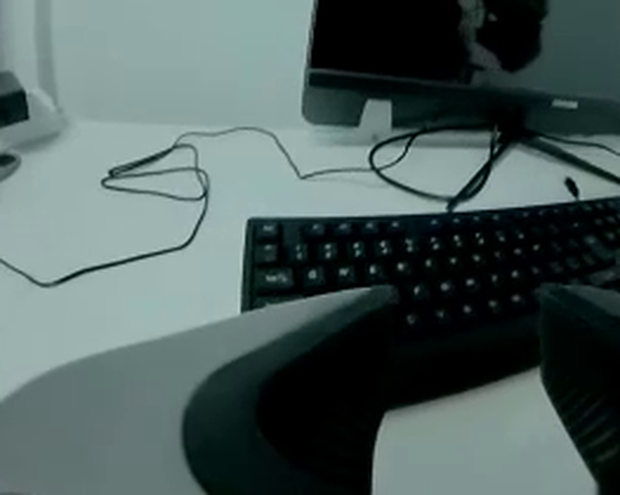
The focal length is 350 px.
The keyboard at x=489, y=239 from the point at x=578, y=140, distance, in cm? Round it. around 43 centimeters
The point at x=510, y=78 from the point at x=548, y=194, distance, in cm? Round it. around 16 centimeters
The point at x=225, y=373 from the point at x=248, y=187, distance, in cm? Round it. around 31 centimeters
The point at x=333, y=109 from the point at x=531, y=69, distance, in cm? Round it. around 25 centimeters
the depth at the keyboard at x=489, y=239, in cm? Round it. around 27 centimeters
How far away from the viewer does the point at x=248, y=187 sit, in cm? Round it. around 37 centimeters
